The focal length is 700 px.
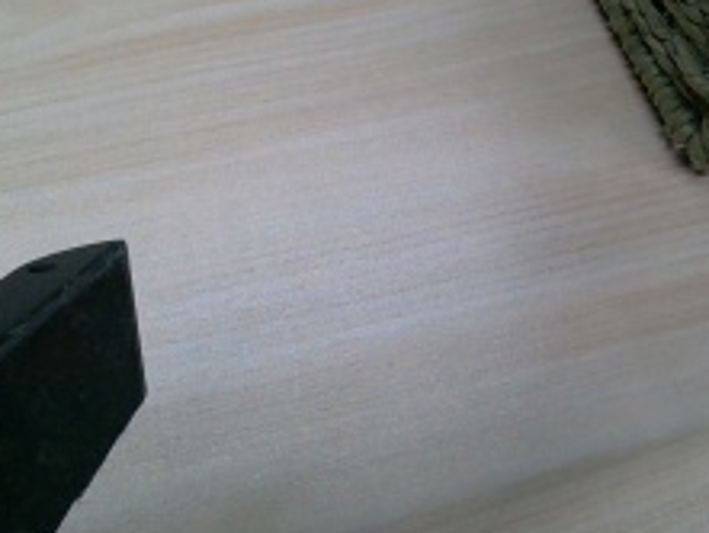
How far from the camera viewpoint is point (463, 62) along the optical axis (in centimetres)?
16.4

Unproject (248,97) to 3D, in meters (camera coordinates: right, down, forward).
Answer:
(-0.023, -0.038, 0.158)

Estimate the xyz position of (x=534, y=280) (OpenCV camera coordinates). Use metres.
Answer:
(0.037, 0.003, 0.138)

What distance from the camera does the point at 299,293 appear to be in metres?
0.14

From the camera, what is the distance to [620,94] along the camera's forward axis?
160 mm

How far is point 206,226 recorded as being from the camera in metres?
0.14

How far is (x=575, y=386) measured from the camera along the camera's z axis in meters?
0.13

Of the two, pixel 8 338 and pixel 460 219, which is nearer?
pixel 8 338

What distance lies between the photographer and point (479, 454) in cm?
12.3

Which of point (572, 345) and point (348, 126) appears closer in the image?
point (572, 345)

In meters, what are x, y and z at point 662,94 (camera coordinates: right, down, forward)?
(0.069, -0.039, 0.150)

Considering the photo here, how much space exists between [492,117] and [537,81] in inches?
0.63

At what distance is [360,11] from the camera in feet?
0.56

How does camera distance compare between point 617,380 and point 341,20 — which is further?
point 341,20

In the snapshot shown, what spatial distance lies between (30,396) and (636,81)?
0.480 ft

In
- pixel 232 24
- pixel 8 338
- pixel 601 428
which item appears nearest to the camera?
pixel 8 338

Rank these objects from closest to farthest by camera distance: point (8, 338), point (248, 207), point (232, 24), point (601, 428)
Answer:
1. point (8, 338)
2. point (601, 428)
3. point (248, 207)
4. point (232, 24)

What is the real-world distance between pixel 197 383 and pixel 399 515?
4.3 centimetres

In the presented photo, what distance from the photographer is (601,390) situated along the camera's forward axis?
0.421 feet

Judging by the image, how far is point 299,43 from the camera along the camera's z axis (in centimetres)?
16.6

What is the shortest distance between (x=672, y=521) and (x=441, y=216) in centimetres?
7.3

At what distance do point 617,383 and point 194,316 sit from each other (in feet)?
0.27

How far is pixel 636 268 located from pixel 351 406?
6.6 centimetres
